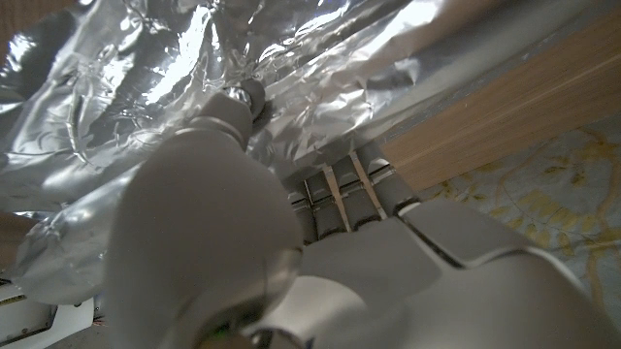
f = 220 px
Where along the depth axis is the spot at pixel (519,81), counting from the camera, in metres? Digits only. 0.241
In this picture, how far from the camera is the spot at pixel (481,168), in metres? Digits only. 0.423
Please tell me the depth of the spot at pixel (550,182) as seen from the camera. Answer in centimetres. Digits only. 33.9
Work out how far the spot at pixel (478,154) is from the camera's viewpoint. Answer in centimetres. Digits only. 38.1
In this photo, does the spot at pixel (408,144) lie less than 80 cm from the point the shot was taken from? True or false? true
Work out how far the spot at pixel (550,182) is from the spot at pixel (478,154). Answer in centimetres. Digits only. 10.0
